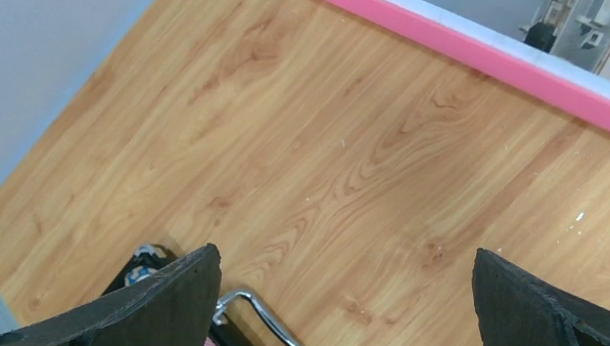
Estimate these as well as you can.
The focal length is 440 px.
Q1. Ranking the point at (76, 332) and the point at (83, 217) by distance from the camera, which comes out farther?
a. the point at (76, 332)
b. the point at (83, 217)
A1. b. the point at (83, 217)

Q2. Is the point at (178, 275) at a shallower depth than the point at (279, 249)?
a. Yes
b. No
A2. a. Yes

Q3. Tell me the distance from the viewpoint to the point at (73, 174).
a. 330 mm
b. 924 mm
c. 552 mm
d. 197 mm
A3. c. 552 mm

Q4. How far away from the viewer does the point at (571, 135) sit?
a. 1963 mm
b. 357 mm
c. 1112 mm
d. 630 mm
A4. b. 357 mm

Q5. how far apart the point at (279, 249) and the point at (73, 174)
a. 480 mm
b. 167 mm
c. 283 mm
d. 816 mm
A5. c. 283 mm

